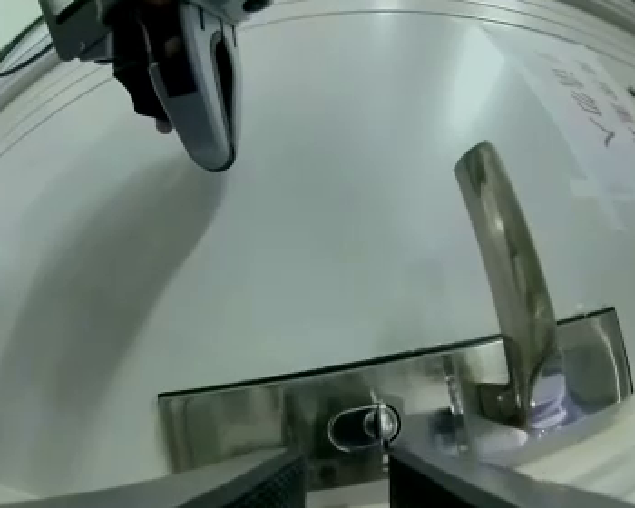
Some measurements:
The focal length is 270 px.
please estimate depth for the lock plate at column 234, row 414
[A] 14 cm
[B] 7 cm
A
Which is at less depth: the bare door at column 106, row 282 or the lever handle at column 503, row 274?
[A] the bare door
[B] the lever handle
B
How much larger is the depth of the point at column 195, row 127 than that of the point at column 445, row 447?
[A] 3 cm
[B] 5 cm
B
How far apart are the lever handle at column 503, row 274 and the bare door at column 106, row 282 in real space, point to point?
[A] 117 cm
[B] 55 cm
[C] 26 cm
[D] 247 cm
C
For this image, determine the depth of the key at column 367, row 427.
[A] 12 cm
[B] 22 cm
A
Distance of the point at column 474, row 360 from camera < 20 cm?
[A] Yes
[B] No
A
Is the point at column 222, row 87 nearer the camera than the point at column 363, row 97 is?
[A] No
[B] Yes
B
